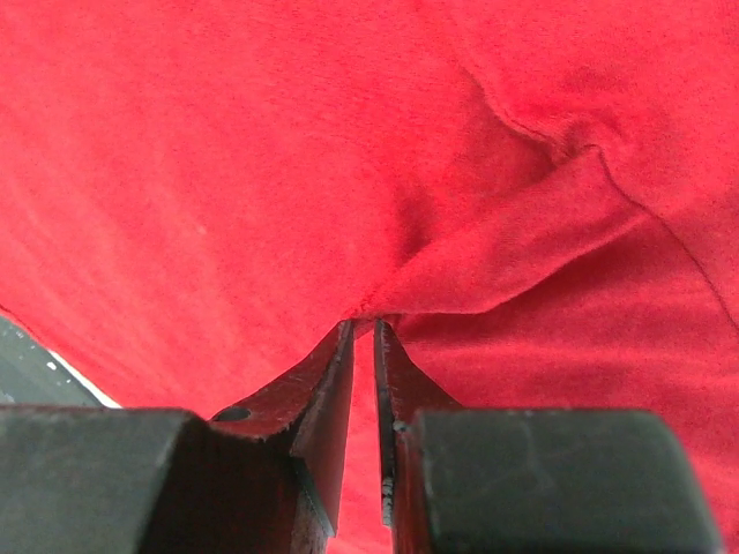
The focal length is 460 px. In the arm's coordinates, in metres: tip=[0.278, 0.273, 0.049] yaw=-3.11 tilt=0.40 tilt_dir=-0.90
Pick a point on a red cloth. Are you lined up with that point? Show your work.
Red cloth: pixel (234, 176)
Going straight down, the gripper lands at: (377, 298)
Offset right in the image ~ -0.058 m
Offset up in the image ~ 0.037 m
Image right, in the arm's axes = (cos(yaw), sin(yaw)) = (cos(-3.11), sin(-3.11)) = (-1.000, -0.032)
Image up, in the arm's axes = (-sin(yaw), cos(yaw)) = (0.032, -1.000)
Move = offset right * image right + offset up * image up = -0.058 * (-1.000, -0.032) + 0.037 * (0.032, -1.000) = (0.059, -0.035) m
Target = tip + move = (0.278, 0.273) + (0.059, -0.035) = (0.337, 0.238) m
Distance to move = sqrt(0.059**2 + (-0.035)**2) = 0.069 m
Lined up (within 0.02 m)? 0.069 >= 0.02, so no
